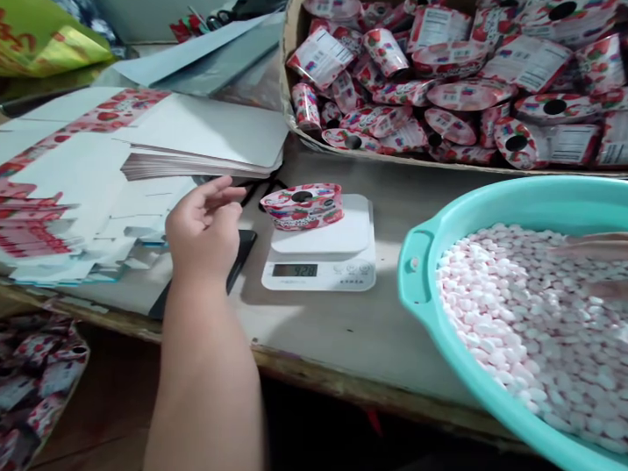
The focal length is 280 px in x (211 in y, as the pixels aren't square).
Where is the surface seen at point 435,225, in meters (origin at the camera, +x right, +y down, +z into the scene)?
(0.111, -0.012, 0.240)

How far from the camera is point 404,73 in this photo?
388 mm

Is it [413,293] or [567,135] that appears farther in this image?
[567,135]

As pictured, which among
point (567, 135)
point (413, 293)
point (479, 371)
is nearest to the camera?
point (479, 371)

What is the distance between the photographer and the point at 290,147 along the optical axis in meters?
0.496

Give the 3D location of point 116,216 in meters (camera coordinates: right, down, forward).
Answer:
(-0.241, -0.031, 0.366)

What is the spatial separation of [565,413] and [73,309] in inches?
19.82

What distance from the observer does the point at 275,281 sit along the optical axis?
328 millimetres

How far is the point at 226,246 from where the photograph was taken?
0.879 feet

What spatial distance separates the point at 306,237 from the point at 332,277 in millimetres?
75

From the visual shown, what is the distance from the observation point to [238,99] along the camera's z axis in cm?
49.7

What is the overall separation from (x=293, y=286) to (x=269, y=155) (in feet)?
0.833

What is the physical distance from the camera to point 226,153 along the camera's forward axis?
1.320 ft

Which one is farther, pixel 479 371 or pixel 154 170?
pixel 154 170

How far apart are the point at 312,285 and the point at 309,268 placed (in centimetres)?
2.9

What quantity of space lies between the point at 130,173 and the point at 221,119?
0.555 ft

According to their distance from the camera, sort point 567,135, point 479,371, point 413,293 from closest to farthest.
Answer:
1. point 479,371
2. point 413,293
3. point 567,135

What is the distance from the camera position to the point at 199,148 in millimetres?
400

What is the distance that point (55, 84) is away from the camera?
832mm

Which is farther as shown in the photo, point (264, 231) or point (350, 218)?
point (264, 231)

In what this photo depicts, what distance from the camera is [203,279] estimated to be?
263 mm

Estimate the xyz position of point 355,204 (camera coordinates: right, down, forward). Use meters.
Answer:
(0.058, -0.057, 0.374)

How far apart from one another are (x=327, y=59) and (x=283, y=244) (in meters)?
0.343
